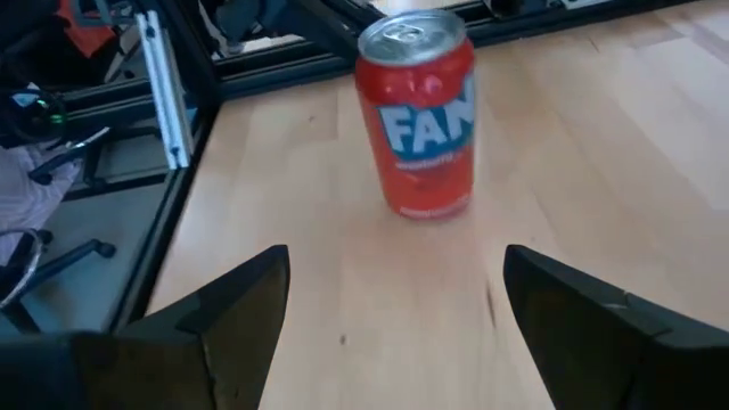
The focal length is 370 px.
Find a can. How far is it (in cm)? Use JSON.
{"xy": [414, 72], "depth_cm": 18.1}
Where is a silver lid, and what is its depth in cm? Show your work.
Location: (411, 38)
Opposite edges: (360, 51), (464, 25)
Span in the image = √((464 − 360)² + (51 − 25)²) = 107 px
Real span ≈ 5.5 cm
Distance = focal length × real span ÷ span in the image = 370 × 5.5 ÷ 107 = 19.0 cm
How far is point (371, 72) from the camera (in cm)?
19.2
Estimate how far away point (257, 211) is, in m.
0.30
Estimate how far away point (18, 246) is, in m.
1.53
